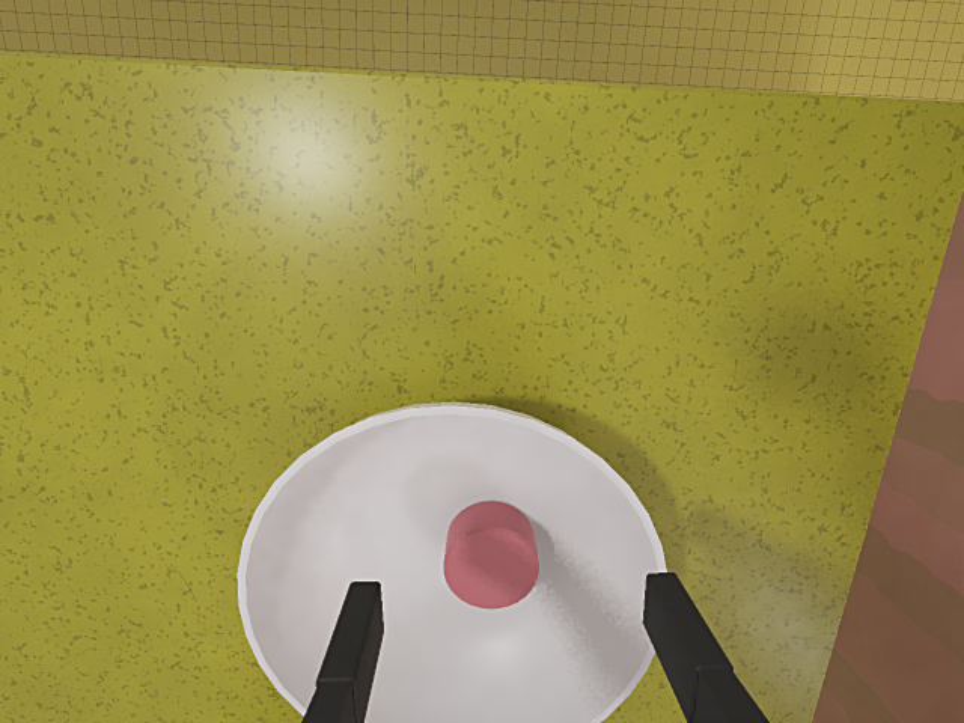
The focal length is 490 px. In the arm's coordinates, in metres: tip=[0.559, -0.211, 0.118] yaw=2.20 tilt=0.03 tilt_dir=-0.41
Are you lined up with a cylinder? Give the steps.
Cylinder: pixel (491, 556)
Going straight down, the gripper lands at: (503, 465)
Error right in the image ≈ -0.005 m
Error up in the image ≈ -0.031 m
Image right, in the arm's axes = (cos(yaw), sin(yaw)) = (cos(2.20), sin(2.20)) = (-0.589, 0.808)
Image up, in the arm's axes = (-sin(yaw), cos(yaw)) = (-0.808, -0.589)
Move = error right × image right + error up × image up = -0.005 × (-0.589, 0.808) + (-0.031) × (-0.808, -0.589) = (0.028, 0.014) m
Target = tip + move = (0.559, -0.211) + (0.028, 0.014) = (0.587, -0.197) m
Distance to move = √(0.028² + 0.014²) = 0.031 m
Lined up (within 0.02 m)? 0.031 ≥ 0.02, so no
